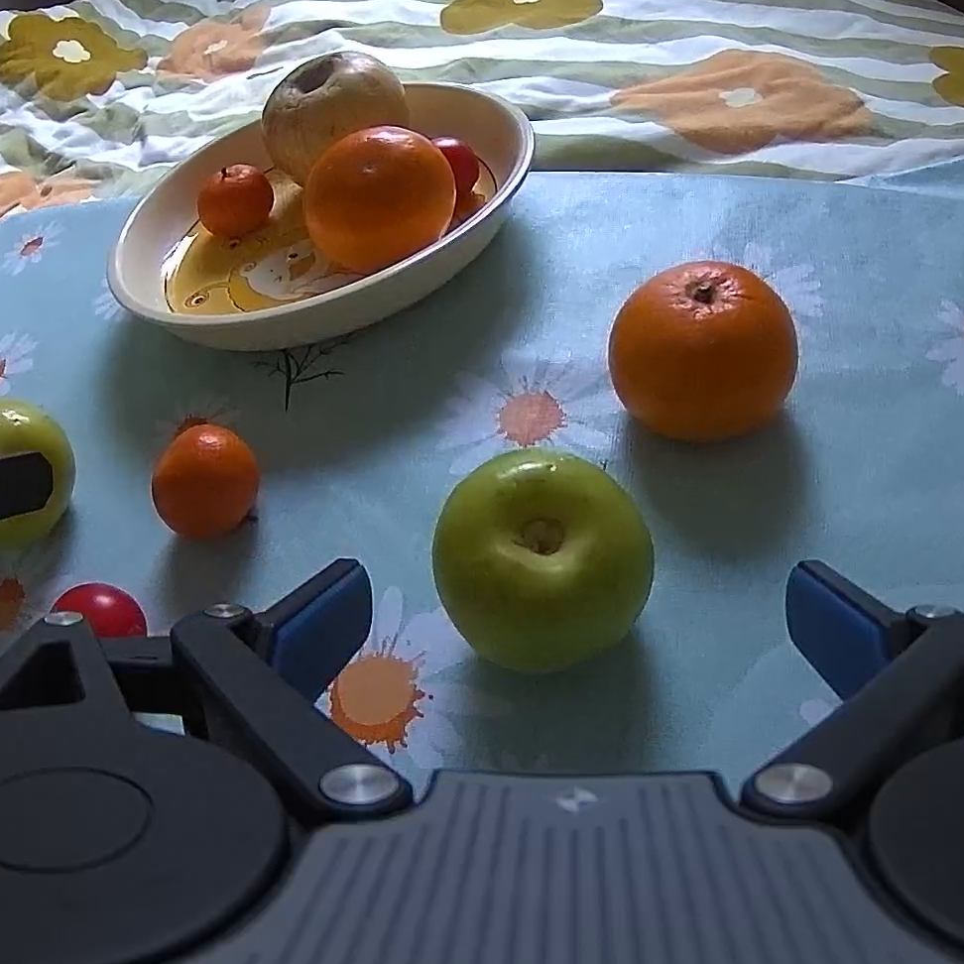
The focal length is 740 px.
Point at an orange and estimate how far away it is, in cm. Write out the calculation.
Position in the image: (702, 350)
Edges: (609, 368), (797, 334)
Apparent size = √((797 - 609)² + (368 - 334)²) = 191 px
Real size ≈ 5.7 cm
Distance = focal length × real size / apparent size = 740 × 5.7 / 191 = 22.1 cm
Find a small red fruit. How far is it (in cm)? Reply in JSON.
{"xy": [98, 610], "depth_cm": 17.2}
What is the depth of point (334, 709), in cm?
17.4
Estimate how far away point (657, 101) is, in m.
0.773
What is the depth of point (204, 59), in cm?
109.2
